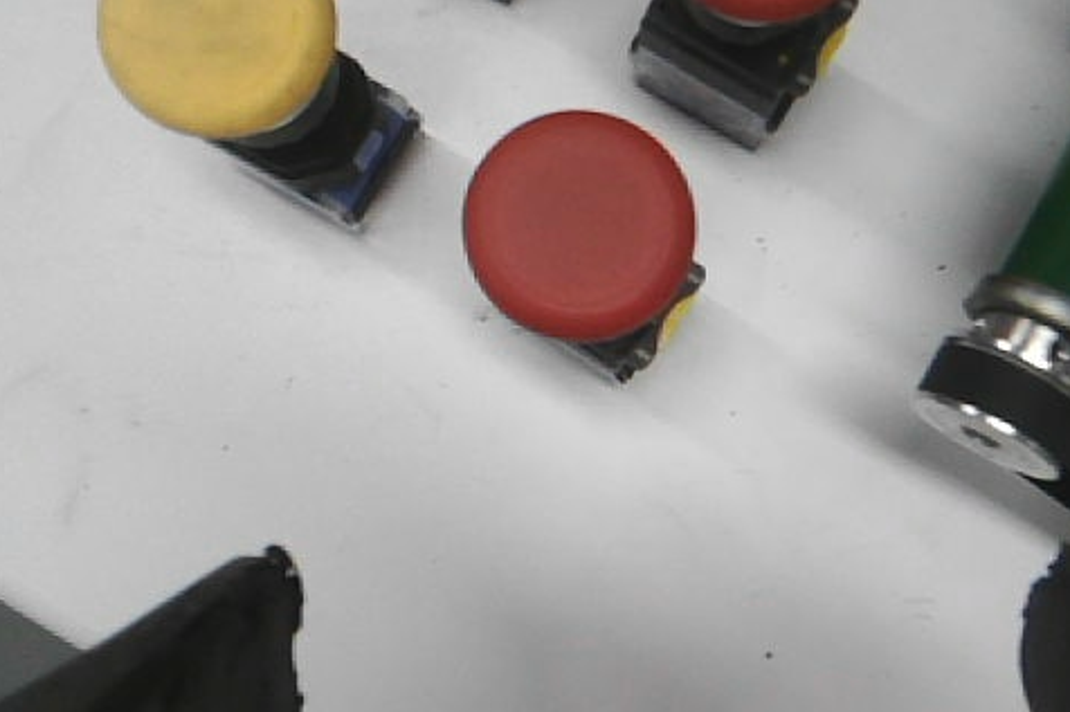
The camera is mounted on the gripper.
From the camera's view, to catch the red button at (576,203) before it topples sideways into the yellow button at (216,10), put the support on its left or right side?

Left.

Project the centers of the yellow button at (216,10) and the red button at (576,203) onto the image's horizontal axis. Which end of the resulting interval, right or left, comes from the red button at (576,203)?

Right.

